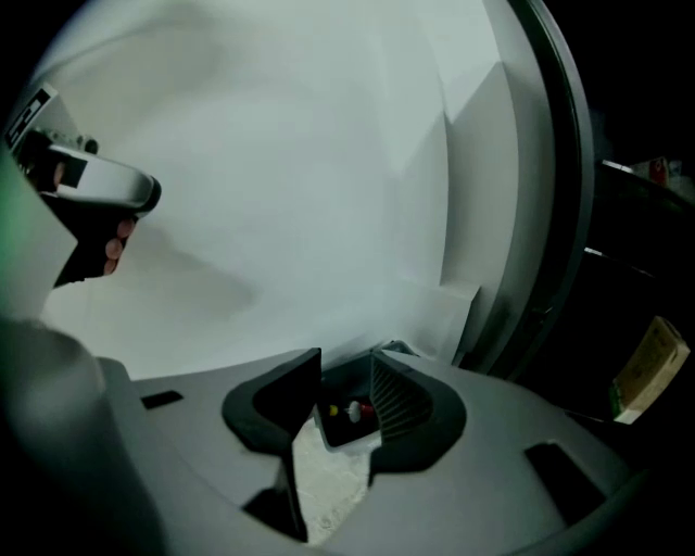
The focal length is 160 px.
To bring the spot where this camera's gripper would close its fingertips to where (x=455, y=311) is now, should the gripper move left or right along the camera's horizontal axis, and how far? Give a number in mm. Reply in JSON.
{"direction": "right", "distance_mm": 310}

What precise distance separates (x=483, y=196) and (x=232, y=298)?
0.605 metres

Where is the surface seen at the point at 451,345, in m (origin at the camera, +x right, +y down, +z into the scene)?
(0.327, 0.226, 0.444)

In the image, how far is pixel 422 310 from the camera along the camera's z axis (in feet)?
1.613

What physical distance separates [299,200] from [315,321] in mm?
277

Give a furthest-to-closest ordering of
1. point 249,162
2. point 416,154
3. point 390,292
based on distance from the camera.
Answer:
point 390,292 → point 416,154 → point 249,162

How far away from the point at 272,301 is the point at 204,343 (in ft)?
0.524

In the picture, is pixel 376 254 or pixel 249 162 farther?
pixel 376 254

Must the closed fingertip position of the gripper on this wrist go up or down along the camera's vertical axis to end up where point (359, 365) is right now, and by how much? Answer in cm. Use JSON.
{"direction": "down", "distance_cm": 17.9}

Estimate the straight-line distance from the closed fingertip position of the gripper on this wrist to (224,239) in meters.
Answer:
0.259

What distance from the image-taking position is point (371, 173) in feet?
1.217

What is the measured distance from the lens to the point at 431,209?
0.387m

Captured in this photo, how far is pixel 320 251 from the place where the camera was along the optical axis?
35.0cm

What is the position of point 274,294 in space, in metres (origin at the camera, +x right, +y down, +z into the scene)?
(-0.147, 0.041, 0.310)

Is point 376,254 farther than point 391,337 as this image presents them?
No

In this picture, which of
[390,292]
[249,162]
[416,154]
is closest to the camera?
[249,162]

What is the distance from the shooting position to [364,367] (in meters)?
0.395

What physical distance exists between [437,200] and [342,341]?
18.42 inches

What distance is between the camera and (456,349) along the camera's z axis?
1.421 ft

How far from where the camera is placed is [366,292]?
18.56 inches

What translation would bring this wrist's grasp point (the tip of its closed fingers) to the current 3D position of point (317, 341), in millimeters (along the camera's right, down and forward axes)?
(-72, 122, 300)

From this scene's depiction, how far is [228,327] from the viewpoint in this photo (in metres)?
0.266

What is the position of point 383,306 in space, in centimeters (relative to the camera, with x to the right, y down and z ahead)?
(12.2, 10.9, 54.1)

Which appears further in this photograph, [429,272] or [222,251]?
[429,272]

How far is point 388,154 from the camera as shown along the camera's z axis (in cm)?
38.4

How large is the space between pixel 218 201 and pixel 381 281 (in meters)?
0.447

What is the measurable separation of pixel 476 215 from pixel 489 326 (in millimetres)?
329
